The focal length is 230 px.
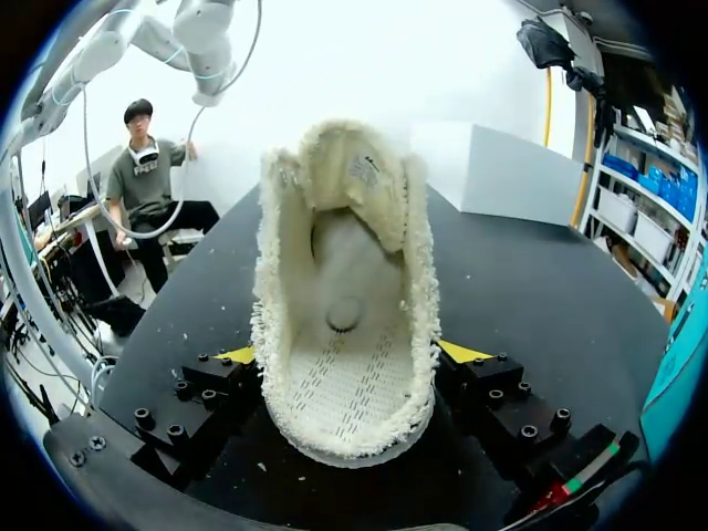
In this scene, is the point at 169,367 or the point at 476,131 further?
the point at 476,131

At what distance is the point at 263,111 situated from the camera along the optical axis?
3.961ft

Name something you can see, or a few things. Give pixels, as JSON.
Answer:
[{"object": "small label", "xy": [364, 170]}, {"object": "shoe", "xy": [344, 366]}]

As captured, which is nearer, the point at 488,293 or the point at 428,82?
the point at 488,293

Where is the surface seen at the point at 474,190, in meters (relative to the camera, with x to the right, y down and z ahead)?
(0.184, -0.111, 0.319)

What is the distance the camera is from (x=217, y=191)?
1450 mm

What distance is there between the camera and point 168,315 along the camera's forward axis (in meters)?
0.140

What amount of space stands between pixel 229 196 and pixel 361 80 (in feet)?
4.022

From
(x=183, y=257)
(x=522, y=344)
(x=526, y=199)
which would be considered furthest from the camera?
(x=183, y=257)

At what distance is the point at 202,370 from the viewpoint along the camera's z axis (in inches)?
2.49

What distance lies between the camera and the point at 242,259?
212 millimetres

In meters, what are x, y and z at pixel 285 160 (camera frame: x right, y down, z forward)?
(-0.036, -0.053, 0.110)

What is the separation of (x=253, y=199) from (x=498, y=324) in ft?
1.315

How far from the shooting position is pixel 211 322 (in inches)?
5.54

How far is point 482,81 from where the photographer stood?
1150mm

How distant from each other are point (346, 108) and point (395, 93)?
34.9 centimetres

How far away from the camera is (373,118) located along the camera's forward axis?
1345 mm

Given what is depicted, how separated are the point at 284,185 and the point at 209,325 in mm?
111
